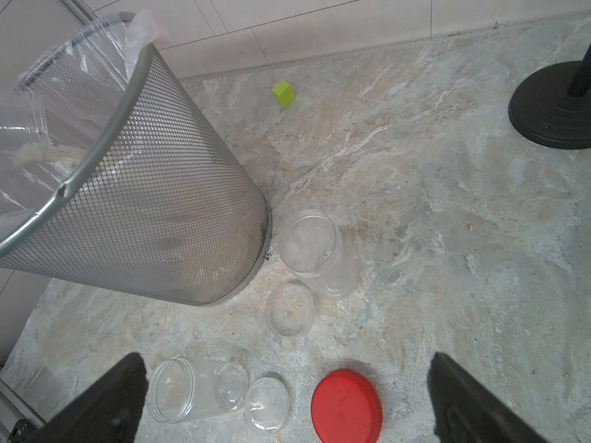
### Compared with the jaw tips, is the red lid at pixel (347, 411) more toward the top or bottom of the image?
bottom

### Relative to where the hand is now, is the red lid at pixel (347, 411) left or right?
right

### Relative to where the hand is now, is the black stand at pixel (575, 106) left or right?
right

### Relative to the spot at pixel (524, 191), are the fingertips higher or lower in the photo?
lower

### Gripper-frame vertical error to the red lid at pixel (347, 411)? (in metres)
0.220 down

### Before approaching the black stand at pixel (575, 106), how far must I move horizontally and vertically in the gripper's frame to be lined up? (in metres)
0.334 to the right, 0.032 up

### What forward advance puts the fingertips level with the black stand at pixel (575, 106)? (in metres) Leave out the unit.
0.281

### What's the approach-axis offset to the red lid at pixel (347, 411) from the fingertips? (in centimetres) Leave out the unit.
11.0

